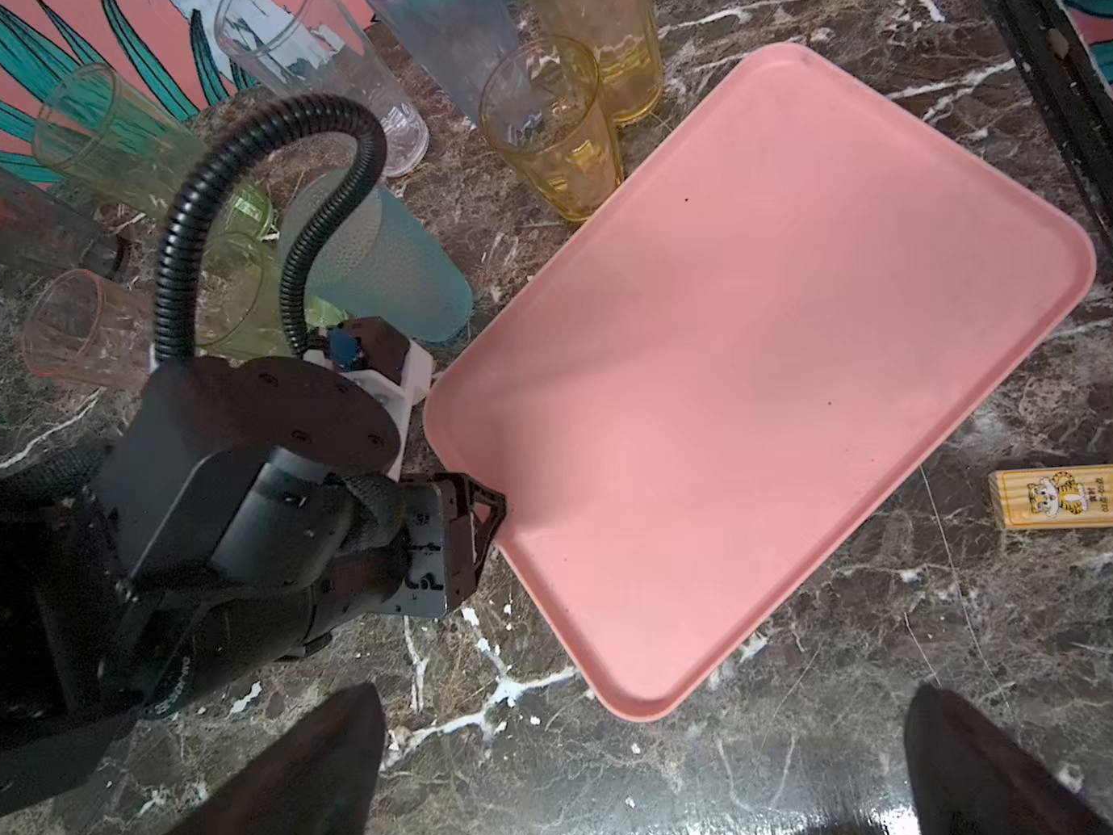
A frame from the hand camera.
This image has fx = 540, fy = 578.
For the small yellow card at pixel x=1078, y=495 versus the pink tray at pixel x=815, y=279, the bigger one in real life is the pink tray.
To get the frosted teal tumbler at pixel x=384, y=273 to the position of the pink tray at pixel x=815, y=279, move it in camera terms 279 mm to the right, 1 mm down and 14 mm forward.
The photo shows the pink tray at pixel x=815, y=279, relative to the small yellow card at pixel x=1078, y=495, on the left.
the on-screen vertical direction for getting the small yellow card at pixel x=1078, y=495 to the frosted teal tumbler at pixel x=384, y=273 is up
